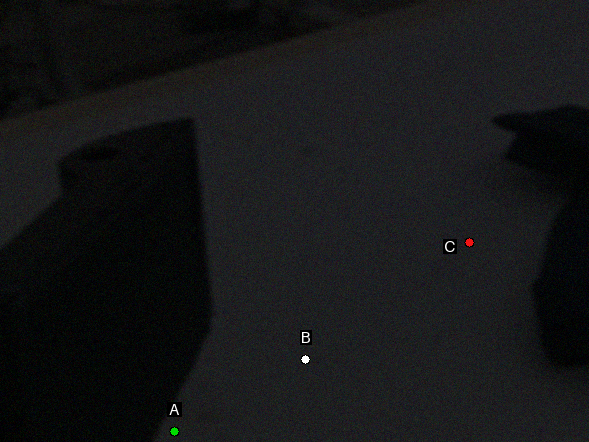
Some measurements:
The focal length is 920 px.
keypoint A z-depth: 256 mm
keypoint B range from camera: 270 mm
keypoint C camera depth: 302 mm
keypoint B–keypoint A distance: 40 mm
